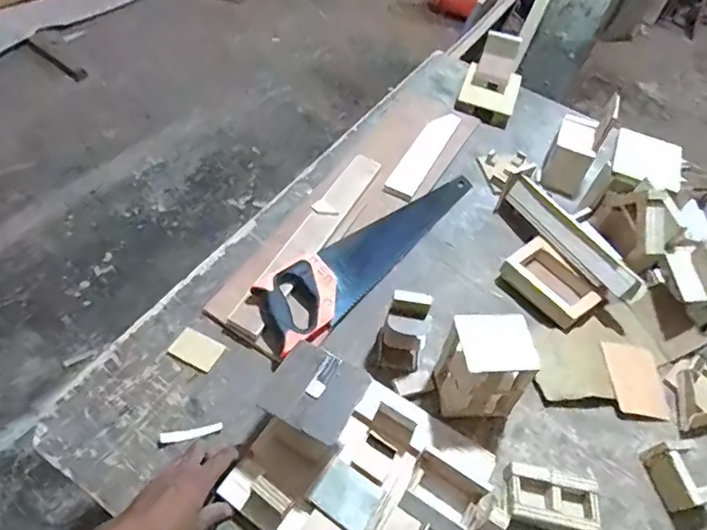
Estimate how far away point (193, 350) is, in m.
0.723
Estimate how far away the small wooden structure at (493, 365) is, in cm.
69.5
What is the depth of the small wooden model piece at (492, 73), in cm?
117.1
